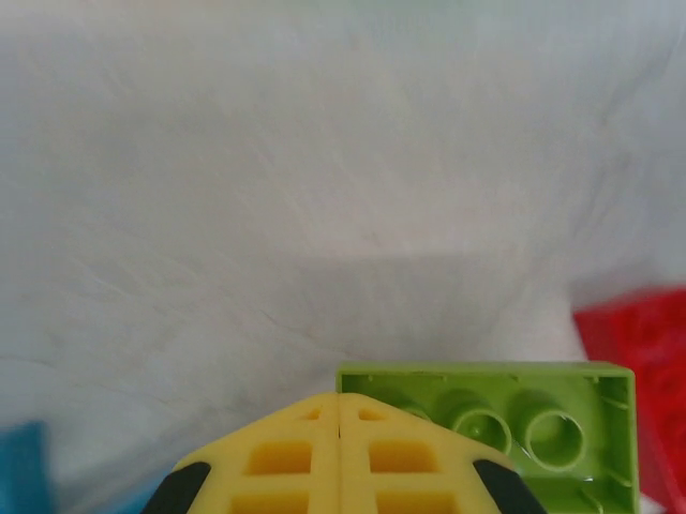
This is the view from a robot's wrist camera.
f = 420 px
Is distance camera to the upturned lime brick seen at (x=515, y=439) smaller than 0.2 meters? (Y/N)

Y

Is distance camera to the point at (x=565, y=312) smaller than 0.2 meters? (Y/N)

Y

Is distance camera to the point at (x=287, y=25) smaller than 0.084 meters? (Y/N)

N

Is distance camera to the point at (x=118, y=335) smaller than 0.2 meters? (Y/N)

Y

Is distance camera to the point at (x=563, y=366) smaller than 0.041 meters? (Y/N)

N

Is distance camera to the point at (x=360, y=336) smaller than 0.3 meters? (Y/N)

Y

